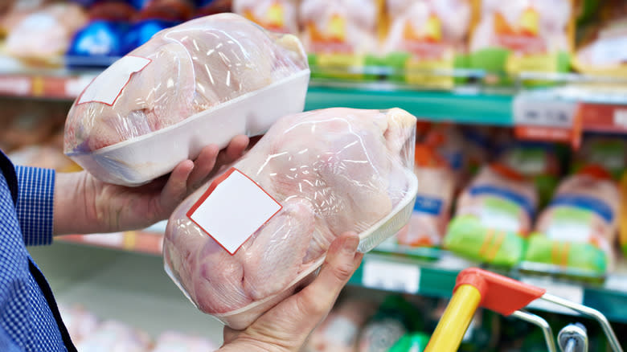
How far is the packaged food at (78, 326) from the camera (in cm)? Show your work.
Endpoints: (60, 302), (78, 343)
Real size ≈ 13.2 cm
Apparent size = √((78 − 60)² + (343 − 302)²) = 45 px
Focal length ≈ 530 px
Depth = focal length × real size ÷ apparent size = 530 × 13.2 ÷ 45 = 155.5 cm
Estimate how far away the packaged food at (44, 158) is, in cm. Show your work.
Endpoints: (7, 155), (79, 167)
Real size ≈ 24.5 cm
Apparent size = √((79 − 7)² + (167 − 155)²) = 73 px
Depth = focal length × real size ÷ apparent size = 530 × 24.5 ÷ 73 = 177.9 cm
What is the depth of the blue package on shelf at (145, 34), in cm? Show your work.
Endpoints: (123, 53), (178, 21)
Real size ≈ 19.0 cm
Apparent size = √((178 − 123)² + (53 − 21)²) = 64 px
Depth = focal length × real size ÷ apparent size = 530 × 19.0 ÷ 64 = 157.3 cm
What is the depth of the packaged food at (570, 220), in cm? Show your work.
Endpoints: (590, 164), (589, 277)
Real size ≈ 25.4 cm
Apparent size = √((590 − 589)² + (277 − 164)²) = 113 px
Depth = focal length × real size ÷ apparent size = 530 × 25.4 ÷ 113 = 119.1 cm
